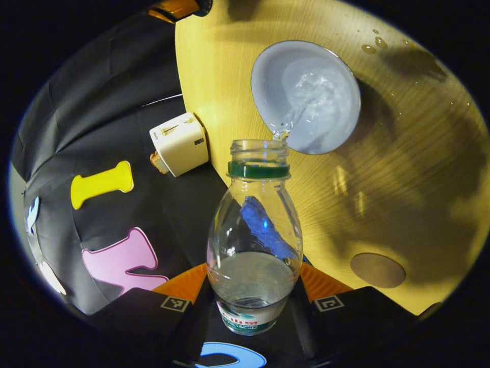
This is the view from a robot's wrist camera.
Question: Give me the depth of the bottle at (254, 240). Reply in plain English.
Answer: The camera sees the bottle at (254, 240) at a depth of 79 mm.

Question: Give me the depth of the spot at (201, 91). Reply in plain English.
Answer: The camera sees the spot at (201, 91) at a depth of 352 mm.

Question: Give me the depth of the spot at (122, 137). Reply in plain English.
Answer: The camera sees the spot at (122, 137) at a depth of 660 mm.

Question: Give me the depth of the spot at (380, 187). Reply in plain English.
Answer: The camera sees the spot at (380, 187) at a depth of 115 mm.

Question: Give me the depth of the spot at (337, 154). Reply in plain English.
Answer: The camera sees the spot at (337, 154) at a depth of 145 mm.

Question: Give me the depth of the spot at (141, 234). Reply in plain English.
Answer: The camera sees the spot at (141, 234) at a depth of 405 mm.

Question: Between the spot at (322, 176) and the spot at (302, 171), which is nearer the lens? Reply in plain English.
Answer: Of the two, the spot at (302, 171) and the spot at (322, 176), the one nearest the camera is the spot at (322, 176).

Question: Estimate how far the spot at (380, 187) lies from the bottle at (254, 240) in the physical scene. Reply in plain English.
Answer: The bottle at (254, 240) and the spot at (380, 187) are 130 mm apart.

